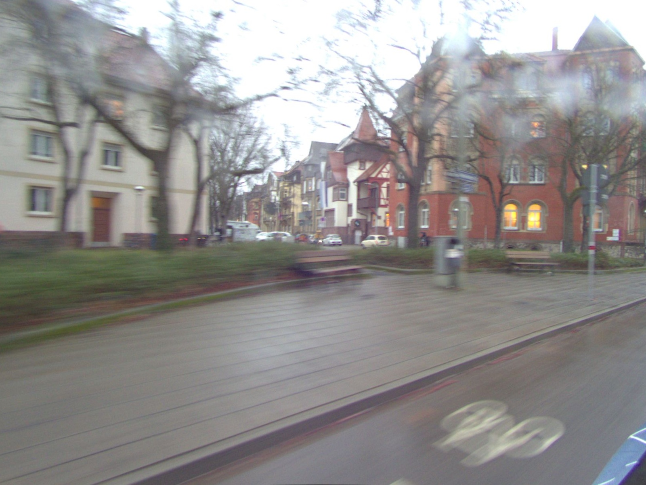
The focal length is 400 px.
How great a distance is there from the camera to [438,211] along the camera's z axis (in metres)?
35.7

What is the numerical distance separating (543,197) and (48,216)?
1457 inches

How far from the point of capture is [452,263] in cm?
1025

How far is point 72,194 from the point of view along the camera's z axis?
20.4 meters

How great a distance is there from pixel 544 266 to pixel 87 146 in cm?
2188

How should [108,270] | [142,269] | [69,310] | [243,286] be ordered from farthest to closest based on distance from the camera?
1. [243,286]
2. [142,269]
3. [108,270]
4. [69,310]

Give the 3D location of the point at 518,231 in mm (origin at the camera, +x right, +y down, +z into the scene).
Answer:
(17272, -927, 35479)

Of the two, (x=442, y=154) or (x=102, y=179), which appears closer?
(x=442, y=154)

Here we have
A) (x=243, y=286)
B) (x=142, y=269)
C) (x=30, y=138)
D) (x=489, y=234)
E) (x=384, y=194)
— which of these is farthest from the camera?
(x=384, y=194)

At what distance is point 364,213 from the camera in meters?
58.0

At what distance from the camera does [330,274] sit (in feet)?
34.4

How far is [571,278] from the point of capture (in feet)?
45.0

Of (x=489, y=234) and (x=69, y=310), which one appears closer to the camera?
(x=69, y=310)

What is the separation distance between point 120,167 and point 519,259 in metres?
23.5

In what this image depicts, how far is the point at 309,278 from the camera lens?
32.0 ft

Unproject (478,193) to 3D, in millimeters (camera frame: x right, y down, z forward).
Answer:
(13819, -4161, 35564)

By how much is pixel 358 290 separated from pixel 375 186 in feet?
158

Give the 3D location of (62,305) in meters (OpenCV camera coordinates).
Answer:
(-3.21, 0.74, 4.93)

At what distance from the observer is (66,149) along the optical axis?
23217 millimetres

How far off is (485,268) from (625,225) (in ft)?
86.8

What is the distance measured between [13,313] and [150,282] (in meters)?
2.23

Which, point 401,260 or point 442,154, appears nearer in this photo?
point 401,260

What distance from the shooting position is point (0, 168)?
20768 millimetres
